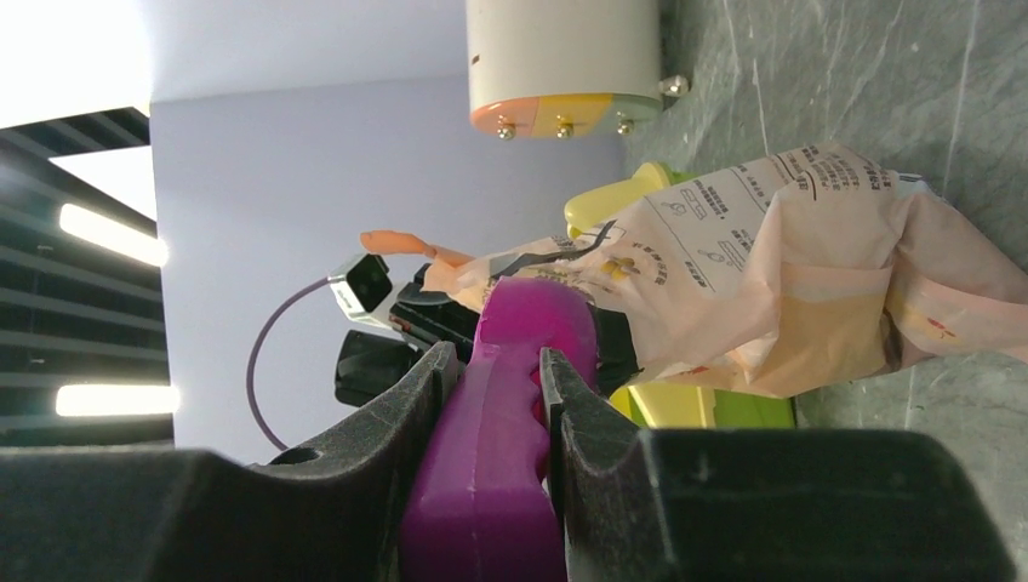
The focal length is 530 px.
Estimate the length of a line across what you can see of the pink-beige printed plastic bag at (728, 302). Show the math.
True size ≈ 11.0 cm
Edge pixels: (710, 174), (742, 391)
Size in the image = √((742 - 710)² + (391 - 174)²) = 219 px
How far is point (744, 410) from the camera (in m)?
0.40
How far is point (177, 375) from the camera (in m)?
0.94
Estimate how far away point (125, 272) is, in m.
2.49
